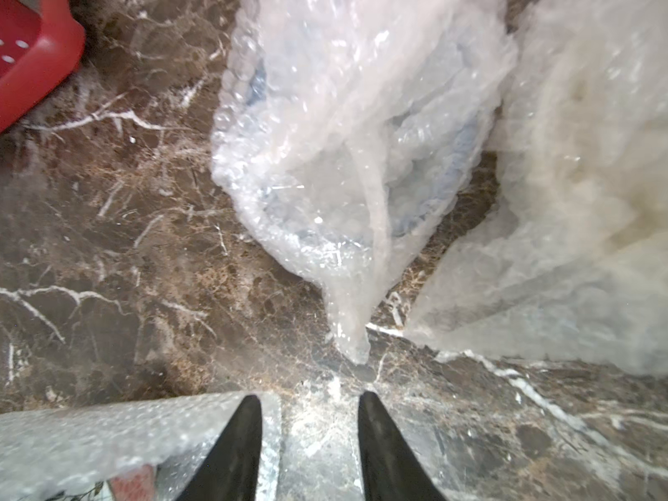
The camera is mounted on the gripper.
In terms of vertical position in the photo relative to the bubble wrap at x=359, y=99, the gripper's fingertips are further down.
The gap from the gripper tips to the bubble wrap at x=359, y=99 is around 4in.
